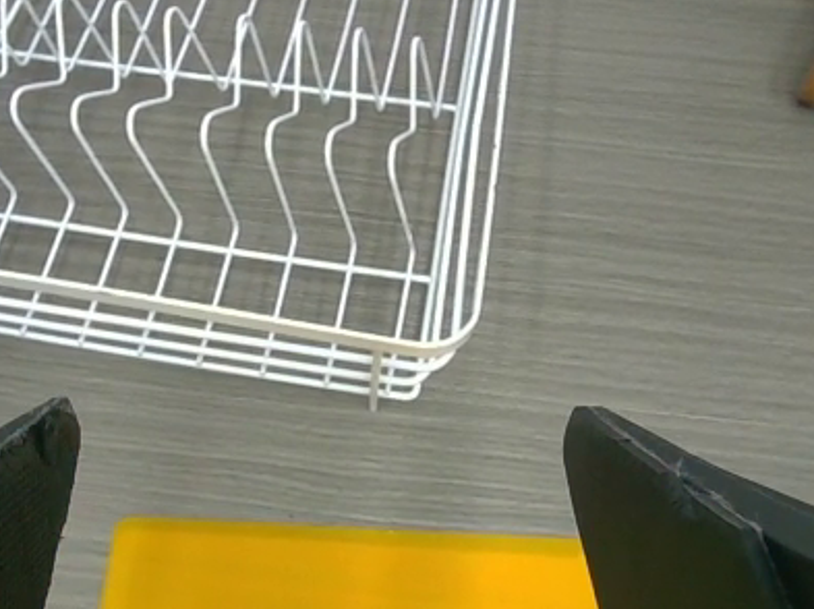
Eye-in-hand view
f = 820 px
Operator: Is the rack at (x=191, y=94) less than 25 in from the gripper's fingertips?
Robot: Yep.
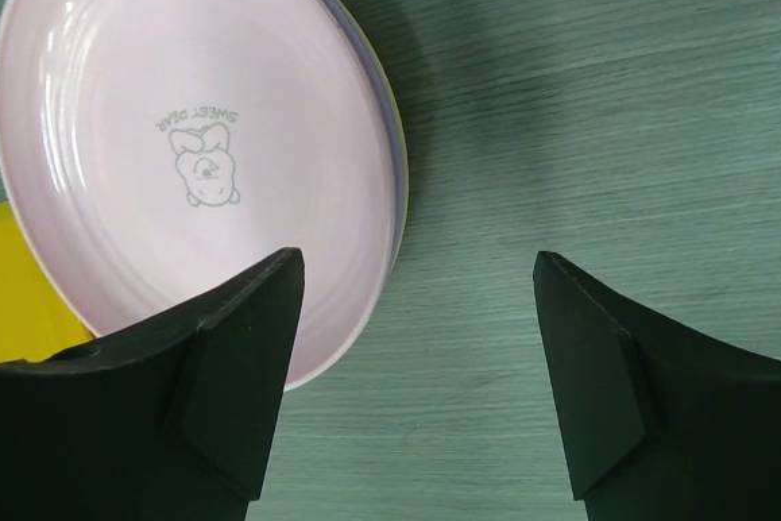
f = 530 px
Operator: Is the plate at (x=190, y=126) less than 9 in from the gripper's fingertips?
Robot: Yep.
